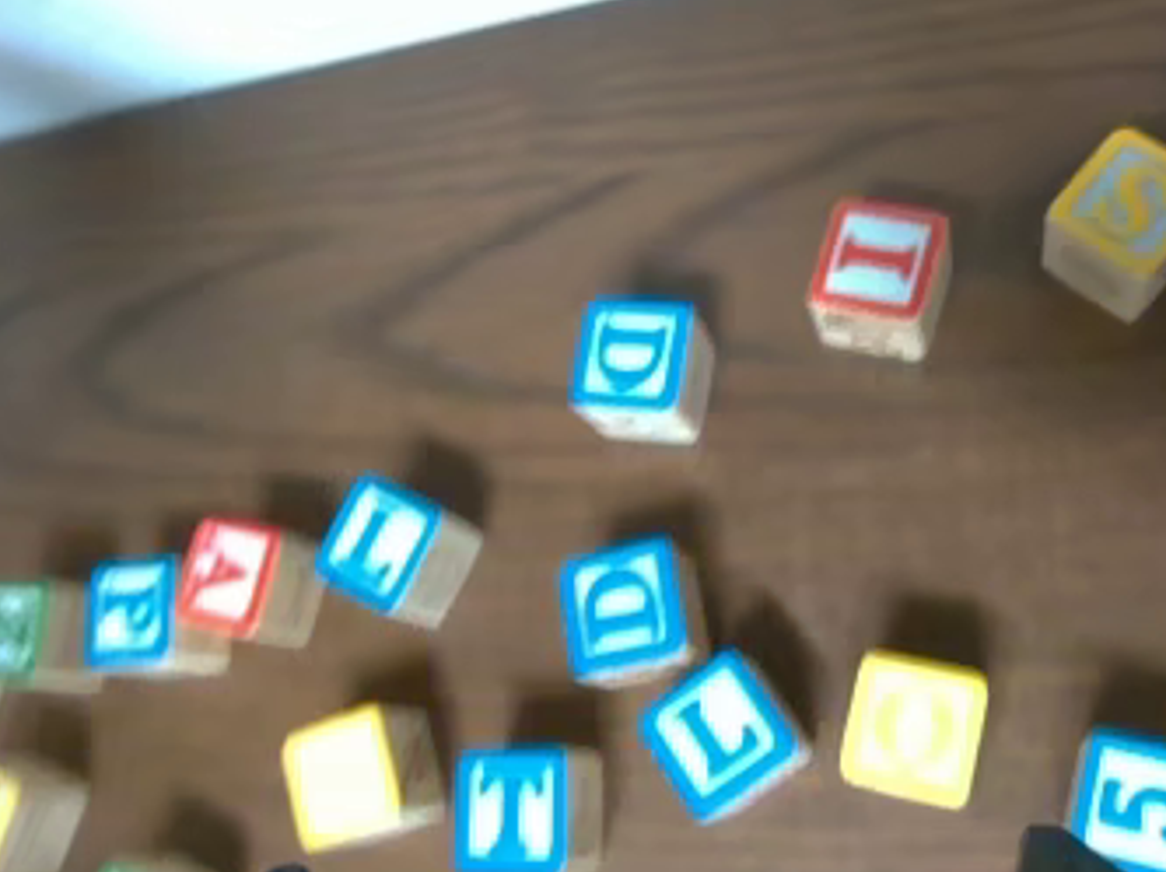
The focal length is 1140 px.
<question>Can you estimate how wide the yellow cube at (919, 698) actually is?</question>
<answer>0.030 m</answer>
